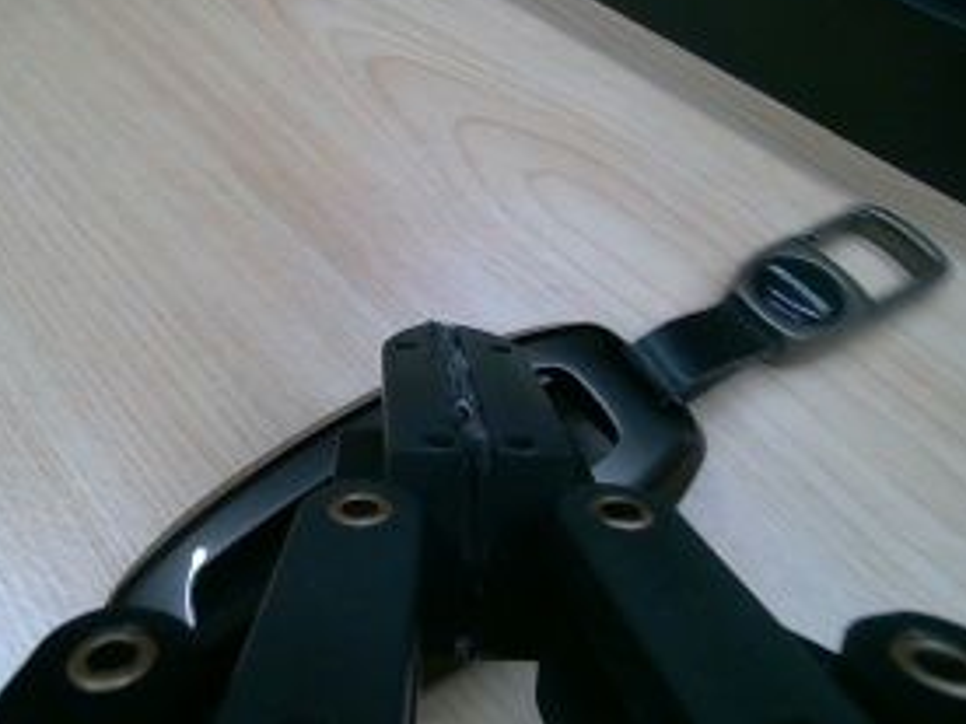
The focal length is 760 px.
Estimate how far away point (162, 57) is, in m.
0.18
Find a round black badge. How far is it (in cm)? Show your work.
Location: (796, 285)
Opposite edges: (757, 292), (841, 292)
Apparent size = 841 − 757 = 84 px
Real size ≈ 1.5 cm
Depth = focal length × real size ÷ apparent size = 760 × 1.5 ÷ 84 = 13.6 cm
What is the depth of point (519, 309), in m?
0.14
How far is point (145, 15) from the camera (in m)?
0.19
